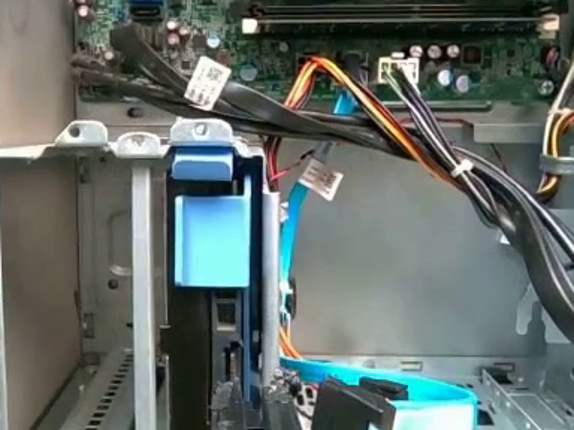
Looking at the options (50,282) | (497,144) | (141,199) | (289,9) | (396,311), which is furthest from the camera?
(396,311)

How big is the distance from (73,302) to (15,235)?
8.8 cm

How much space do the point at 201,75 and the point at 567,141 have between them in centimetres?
17.7

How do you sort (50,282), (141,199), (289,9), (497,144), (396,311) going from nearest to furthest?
(141,199) → (50,282) → (289,9) → (497,144) → (396,311)

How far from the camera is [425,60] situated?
299mm

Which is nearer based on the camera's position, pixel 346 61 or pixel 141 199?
pixel 141 199

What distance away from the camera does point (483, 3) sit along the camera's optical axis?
0.29 m

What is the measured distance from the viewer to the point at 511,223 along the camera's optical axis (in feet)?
0.83

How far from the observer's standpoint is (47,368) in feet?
0.84

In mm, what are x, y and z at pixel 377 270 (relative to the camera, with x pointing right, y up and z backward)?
(49, -31, -338)

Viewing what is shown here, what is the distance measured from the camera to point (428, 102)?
0.31 meters

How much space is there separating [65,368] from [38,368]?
36 mm

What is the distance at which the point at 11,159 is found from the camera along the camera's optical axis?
161 mm

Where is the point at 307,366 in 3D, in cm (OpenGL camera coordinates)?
(0.7, -5.8, -23.2)

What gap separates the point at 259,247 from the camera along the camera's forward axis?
18.2cm

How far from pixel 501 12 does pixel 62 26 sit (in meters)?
0.21

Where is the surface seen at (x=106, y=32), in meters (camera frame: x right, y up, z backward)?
(-0.092, 0.094, -0.289)

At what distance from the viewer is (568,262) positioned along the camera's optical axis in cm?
24.9

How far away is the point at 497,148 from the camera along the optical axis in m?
0.32

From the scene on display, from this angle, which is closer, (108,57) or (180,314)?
(180,314)

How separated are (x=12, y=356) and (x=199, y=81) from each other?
0.13 m

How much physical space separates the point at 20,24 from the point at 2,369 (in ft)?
0.46

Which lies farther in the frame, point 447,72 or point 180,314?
point 447,72
